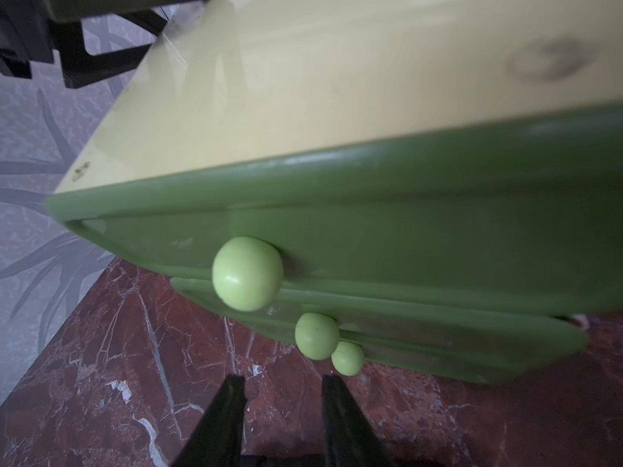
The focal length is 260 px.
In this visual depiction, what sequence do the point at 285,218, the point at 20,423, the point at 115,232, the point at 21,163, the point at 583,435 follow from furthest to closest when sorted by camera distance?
the point at 21,163, the point at 20,423, the point at 583,435, the point at 115,232, the point at 285,218

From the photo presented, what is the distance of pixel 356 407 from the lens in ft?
0.252

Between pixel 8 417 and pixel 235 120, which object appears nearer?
pixel 235 120

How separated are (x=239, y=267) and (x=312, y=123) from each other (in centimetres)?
4.4

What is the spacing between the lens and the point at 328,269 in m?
0.090

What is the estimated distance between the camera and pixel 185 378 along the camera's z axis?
0.921 ft

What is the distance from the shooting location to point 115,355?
1.082ft

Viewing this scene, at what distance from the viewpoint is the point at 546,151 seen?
1.72 inches

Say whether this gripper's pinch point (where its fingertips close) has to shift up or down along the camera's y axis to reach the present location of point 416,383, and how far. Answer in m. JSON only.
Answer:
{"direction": "down", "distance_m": 0.059}

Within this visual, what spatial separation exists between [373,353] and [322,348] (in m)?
0.071

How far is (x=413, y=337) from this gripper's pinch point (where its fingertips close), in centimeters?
6.7

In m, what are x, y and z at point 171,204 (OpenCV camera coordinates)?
(-0.041, -0.008, 0.073)

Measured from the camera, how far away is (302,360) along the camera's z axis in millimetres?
252

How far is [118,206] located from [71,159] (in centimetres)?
50.4

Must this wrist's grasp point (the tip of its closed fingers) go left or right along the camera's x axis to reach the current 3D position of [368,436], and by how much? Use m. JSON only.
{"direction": "right", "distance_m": 0.024}

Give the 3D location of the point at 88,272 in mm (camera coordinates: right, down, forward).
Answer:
(-446, 72, 473)

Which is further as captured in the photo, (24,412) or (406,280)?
(24,412)

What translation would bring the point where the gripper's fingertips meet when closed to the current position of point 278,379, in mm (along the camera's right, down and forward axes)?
(-22, 80, 156)

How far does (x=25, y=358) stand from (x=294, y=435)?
1.791ft

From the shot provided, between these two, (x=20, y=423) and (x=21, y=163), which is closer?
(x=20, y=423)

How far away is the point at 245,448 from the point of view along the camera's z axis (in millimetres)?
228

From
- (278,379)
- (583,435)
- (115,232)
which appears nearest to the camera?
(115,232)

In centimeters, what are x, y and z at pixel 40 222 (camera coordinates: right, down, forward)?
(-46.8, -1.9, 40.0)

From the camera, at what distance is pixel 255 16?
0.315 ft

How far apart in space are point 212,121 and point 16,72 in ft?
0.534

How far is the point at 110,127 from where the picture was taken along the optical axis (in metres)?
0.107

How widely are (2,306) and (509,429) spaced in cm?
67.7
